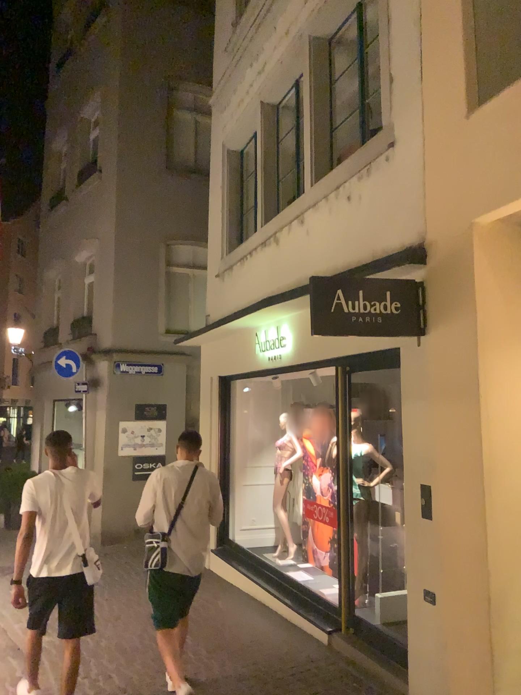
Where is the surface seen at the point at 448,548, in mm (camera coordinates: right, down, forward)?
(1095, 1211, 3363)

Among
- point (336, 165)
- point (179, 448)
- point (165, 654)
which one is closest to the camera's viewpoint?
point (165, 654)

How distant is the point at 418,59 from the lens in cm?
394

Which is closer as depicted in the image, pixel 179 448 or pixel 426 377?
pixel 426 377

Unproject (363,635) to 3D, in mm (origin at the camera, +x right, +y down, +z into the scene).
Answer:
(834, 2364, 4633)

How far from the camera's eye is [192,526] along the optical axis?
12.6 feet

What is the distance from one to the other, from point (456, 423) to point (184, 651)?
2828 mm

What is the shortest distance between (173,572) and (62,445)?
44.0 inches

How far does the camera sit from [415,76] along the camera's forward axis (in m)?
3.94

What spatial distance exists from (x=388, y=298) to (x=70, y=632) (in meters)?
2.94

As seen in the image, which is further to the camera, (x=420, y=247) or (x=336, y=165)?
(x=336, y=165)

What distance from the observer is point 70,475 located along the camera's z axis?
12.2ft

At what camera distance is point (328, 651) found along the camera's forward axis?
14.8ft

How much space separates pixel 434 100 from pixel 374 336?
4.95ft

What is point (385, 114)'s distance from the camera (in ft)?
13.7

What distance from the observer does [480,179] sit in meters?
3.22

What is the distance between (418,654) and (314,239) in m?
3.11

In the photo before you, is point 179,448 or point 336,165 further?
point 336,165

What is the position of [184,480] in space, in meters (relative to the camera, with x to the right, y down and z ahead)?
(-0.50, 0.94, 3.89)

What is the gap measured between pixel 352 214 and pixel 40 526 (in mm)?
3157

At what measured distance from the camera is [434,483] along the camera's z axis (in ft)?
11.6

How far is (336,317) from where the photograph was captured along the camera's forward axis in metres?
3.64

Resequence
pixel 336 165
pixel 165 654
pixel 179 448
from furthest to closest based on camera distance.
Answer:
pixel 336 165, pixel 179 448, pixel 165 654
